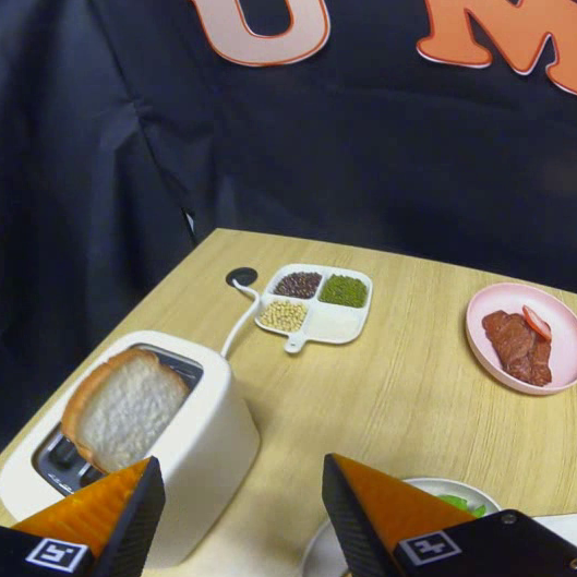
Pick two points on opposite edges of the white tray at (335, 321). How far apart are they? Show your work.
True span ≈ 15.3 cm
Edges: (262, 302), (366, 317)
Span in the image = √((366 − 262)² + (317 − 302)²) = 105 px
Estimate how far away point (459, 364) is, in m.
0.39
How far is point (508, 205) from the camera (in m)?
0.47
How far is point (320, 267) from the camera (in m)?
0.56
